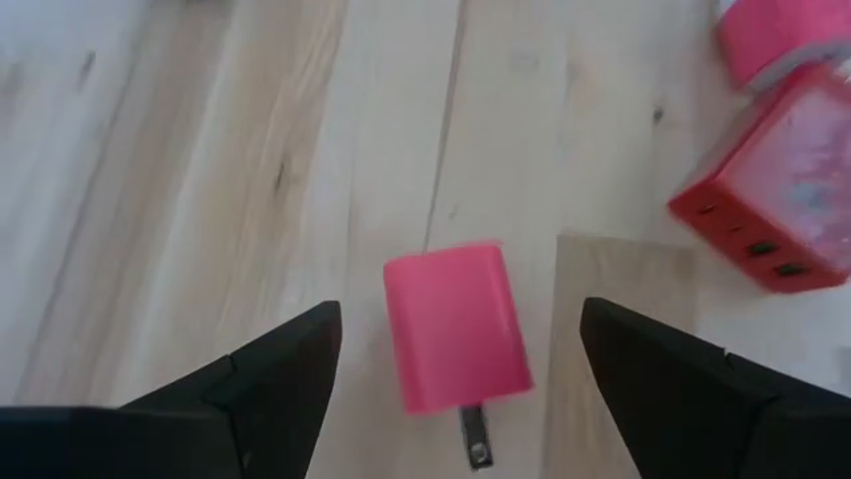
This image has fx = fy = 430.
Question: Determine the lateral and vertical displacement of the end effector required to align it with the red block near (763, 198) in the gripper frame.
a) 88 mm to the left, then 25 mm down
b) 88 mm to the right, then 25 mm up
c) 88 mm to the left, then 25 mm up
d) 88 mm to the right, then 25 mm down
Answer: b

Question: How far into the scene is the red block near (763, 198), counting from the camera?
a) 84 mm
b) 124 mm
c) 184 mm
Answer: b

